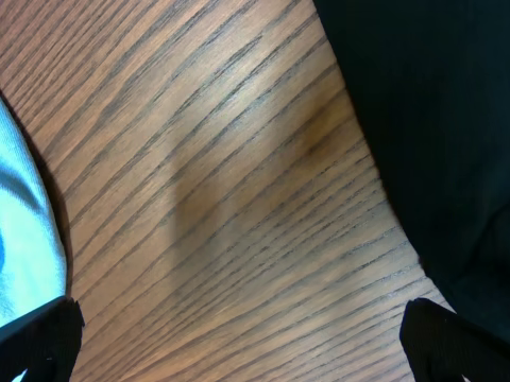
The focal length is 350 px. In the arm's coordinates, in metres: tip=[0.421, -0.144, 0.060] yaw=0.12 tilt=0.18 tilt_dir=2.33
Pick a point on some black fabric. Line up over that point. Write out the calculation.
Black fabric: at (462, 68)
Going straight down, the gripper lands at: (257, 225)
Error right in the picture ≈ 0.077 m
Error up in the picture ≈ 0.068 m
Picture right, in the arm's axes = (cos(yaw), sin(yaw)) = (cos(0.12), sin(0.12)) = (0.993, 0.120)
Picture up, in the arm's axes = (-sin(yaw), cos(yaw)) = (-0.120, 0.993)
Move = error right · picture right + error up · picture up = 0.077 · (0.993, 0.120) + 0.068 · (-0.120, 0.993) = (0.068, 0.077) m
New position = tip + move = (0.421, -0.144) + (0.068, 0.077) = (0.489, -0.067) m
Distance to move = √(0.068² + 0.077²) = 0.103 m
Lined up to begin with (within 0.02 m)? 0.103 ≥ 0.02, so no
